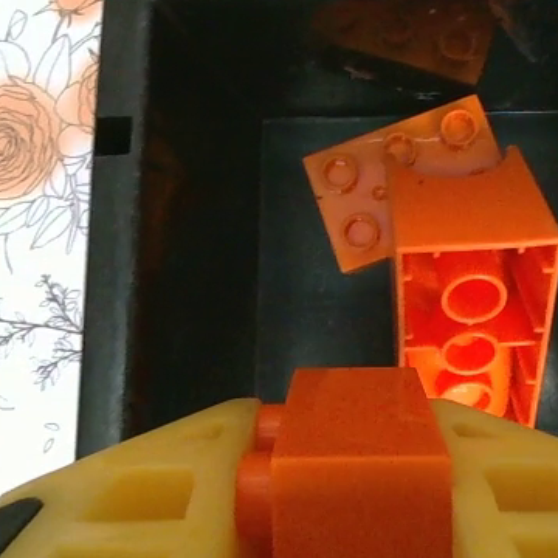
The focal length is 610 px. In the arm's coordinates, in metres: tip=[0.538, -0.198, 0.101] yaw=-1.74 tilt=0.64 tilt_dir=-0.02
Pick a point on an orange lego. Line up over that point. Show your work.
Orange lego: pixel (343, 492)
Going straight down, the gripper lands at: (340, 428)
Gap right in the image ~ 0.004 m
Gap up in the image ~ 0.000 m
Image right, in the arm's axes = (cos(yaw), sin(yaw)) = (cos(-1.74), sin(-1.74)) = (-0.168, -0.986)
Image up, in the arm's axes = (-sin(yaw), cos(yaw)) = (0.986, -0.168)
Move = gap right * image right + gap up * image up = 0.004 * (-0.168, -0.986) + 0.000 * (0.986, -0.168) = (-0.001, -0.004) m
Goal = tip + move = (0.538, -0.198) + (-0.001, -0.004) = (0.537, -0.202) m
Distance to move = sqrt((-0.001)**2 + (-0.004)**2) = 0.004 m
Lined up already (within 0.02 m)? 0.004 < 0.02, so yes
